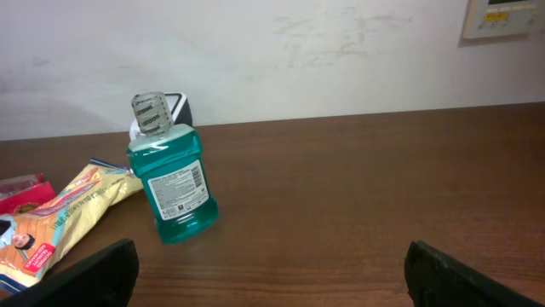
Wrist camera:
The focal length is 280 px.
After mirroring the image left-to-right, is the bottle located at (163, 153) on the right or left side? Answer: Right
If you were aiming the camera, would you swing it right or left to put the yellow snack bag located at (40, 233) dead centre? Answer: Left
